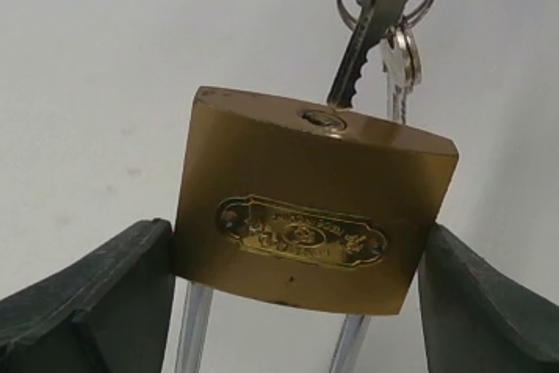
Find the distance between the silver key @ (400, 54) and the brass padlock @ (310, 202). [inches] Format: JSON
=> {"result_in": 1.5}
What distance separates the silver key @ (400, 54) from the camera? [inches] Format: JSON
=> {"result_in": 5.4}
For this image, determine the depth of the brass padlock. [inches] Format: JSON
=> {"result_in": 5.0}
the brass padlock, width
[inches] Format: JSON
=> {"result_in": 2.1}
